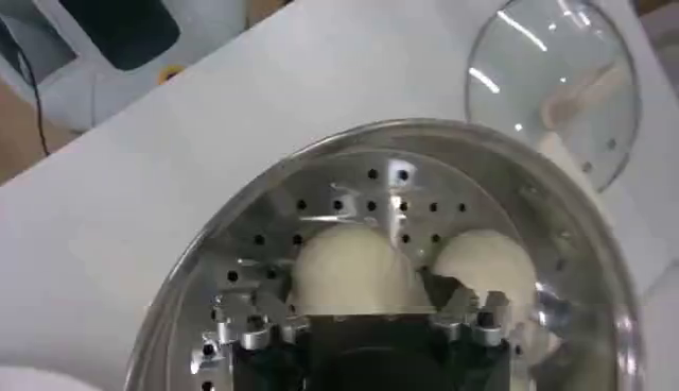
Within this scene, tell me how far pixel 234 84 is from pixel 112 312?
10.20 inches

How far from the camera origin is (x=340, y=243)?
20.6 centimetres

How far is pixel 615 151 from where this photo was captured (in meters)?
0.49

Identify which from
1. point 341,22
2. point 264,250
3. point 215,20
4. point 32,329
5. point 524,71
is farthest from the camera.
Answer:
point 215,20

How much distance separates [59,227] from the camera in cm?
32.7

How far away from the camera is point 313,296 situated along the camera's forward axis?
7.83 inches

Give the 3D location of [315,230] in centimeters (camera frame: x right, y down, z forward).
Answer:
(-1.9, 1.8, 23.7)

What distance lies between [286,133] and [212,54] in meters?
0.11

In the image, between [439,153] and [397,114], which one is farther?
[397,114]

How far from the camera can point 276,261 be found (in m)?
0.23

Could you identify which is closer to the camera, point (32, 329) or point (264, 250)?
point (264, 250)

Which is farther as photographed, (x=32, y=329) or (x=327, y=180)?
(x=32, y=329)

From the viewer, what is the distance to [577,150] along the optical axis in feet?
1.51

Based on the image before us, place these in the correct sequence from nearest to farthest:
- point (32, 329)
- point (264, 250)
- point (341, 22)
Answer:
point (264, 250) → point (32, 329) → point (341, 22)

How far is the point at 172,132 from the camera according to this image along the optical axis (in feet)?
1.16

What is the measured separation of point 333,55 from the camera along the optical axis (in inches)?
15.74

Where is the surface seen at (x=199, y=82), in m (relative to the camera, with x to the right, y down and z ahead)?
(-0.149, -0.124, 0.362)

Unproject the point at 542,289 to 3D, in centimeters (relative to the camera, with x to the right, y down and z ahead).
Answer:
(15.9, 6.9, 27.9)

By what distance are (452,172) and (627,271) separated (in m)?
0.12

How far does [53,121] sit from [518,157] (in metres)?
1.01

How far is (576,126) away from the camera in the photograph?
0.46 metres

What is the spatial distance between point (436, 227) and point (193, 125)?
26.3 cm

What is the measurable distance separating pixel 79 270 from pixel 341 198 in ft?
0.90
